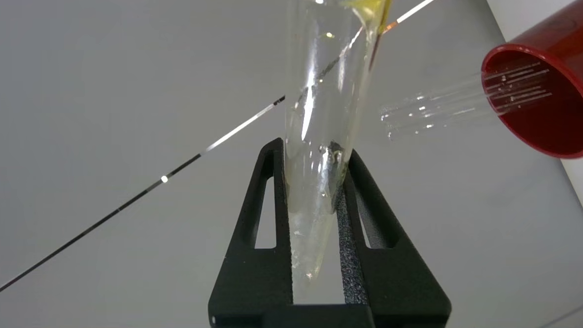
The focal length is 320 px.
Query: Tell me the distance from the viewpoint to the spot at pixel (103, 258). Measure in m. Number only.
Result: 0.384
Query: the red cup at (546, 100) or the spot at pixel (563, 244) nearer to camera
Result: red cup at (546, 100)
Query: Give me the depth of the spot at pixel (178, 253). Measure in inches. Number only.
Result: 15.1
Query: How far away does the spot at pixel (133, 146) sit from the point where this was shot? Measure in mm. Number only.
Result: 354
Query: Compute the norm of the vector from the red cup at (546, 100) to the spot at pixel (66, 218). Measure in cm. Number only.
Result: 48.3
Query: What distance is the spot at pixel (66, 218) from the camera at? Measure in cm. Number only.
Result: 37.0
